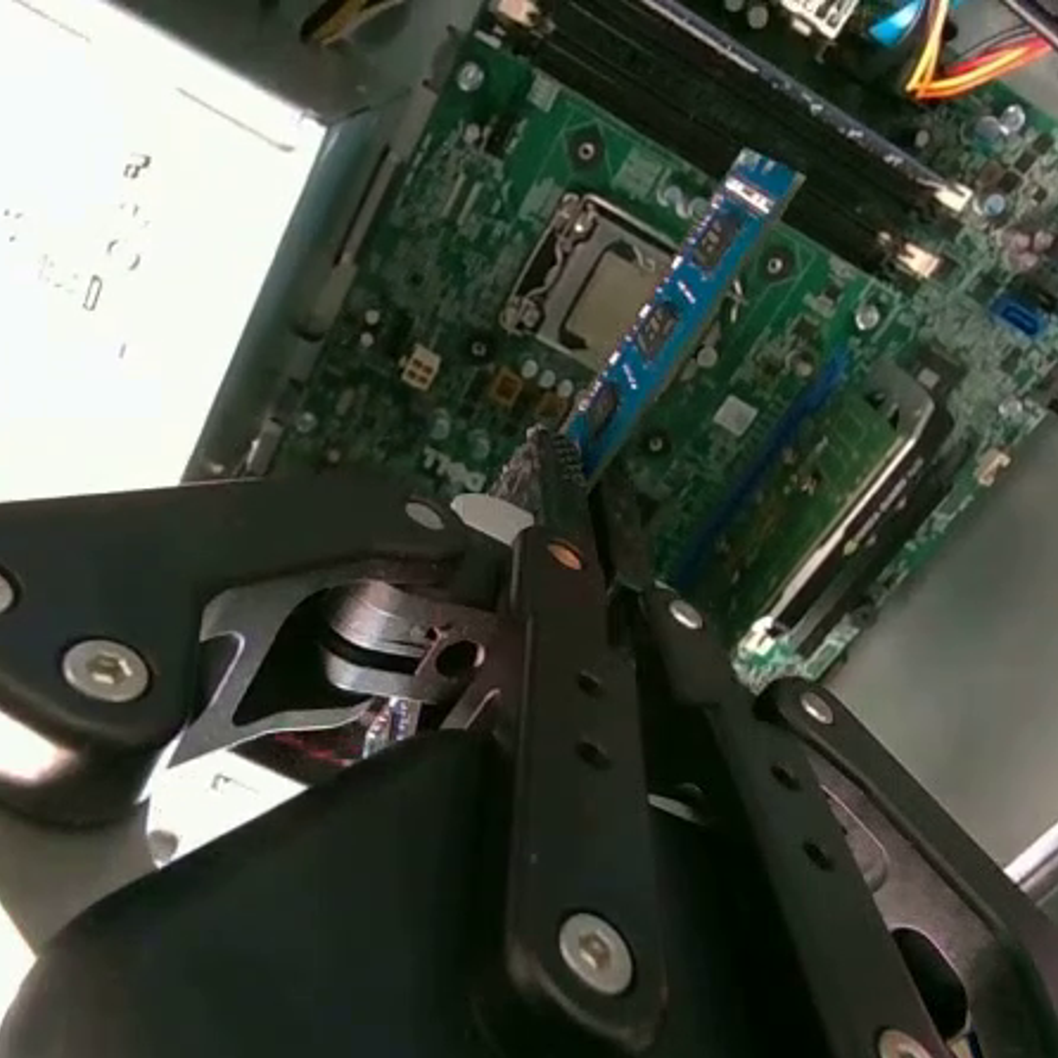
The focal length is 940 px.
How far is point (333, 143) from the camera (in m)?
0.19
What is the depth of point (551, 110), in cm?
29.9
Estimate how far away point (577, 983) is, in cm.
6.3
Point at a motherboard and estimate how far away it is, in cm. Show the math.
Position in the image: (933, 297)
Endpoints: (402, 170), (1016, 448)
Apparent span = sqrt((1016 - 402)^2 + (448 - 170)^2) = 674 px
True span ≈ 24.5 cm
Depth = focal length * true span / apparent span = 940 * 24.5 / 674 = 34.2 cm
